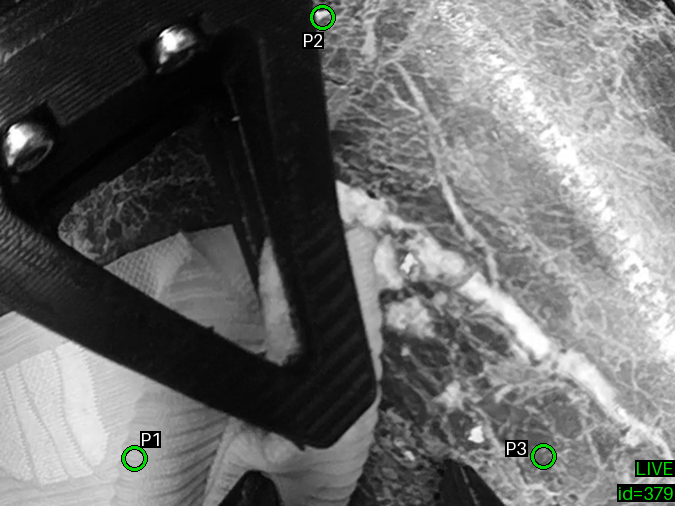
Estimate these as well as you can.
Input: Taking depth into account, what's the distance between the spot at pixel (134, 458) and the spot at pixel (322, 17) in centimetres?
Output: Estimated: 12.4 cm.
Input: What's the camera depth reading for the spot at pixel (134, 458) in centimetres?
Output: It's 10.6 cm away.
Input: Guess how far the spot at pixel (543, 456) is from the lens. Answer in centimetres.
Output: The depth is 8.9 cm.
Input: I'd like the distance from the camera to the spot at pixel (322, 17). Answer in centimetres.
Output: I'd estimate 10.1 cm.
